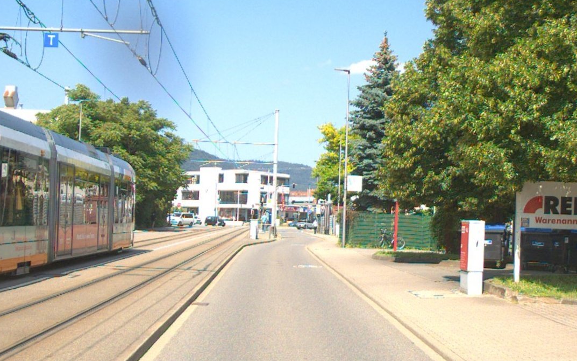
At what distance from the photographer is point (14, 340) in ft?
30.7

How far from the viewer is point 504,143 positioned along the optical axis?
18312 mm

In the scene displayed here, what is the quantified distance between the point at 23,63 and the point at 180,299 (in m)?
9.90

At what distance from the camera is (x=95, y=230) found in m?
25.7

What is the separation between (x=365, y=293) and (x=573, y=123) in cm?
540

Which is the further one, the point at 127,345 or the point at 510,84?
the point at 510,84

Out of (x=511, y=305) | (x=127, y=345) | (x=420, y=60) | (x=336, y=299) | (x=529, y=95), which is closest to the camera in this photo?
(x=127, y=345)

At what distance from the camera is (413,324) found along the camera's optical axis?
12.8 m

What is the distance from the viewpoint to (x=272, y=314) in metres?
14.3

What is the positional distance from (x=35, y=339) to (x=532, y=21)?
14.0m

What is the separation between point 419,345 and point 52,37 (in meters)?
11.8

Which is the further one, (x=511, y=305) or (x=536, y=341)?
(x=511, y=305)

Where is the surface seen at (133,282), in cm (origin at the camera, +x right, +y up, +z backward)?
(-328, -205, -1834)

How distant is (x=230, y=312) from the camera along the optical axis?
47.5 ft

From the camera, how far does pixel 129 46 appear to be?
763 inches

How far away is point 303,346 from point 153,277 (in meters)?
9.99

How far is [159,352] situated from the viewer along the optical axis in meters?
10.0

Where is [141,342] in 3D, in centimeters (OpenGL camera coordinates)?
(-167, -176, -984)

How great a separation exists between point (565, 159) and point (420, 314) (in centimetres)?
476

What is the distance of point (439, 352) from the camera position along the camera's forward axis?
1048cm

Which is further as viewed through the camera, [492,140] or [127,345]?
[492,140]

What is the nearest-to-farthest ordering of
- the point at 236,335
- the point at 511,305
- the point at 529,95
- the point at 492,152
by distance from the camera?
the point at 236,335, the point at 511,305, the point at 492,152, the point at 529,95

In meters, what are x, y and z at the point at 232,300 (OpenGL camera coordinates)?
(-1.08, -2.20, -16.62)
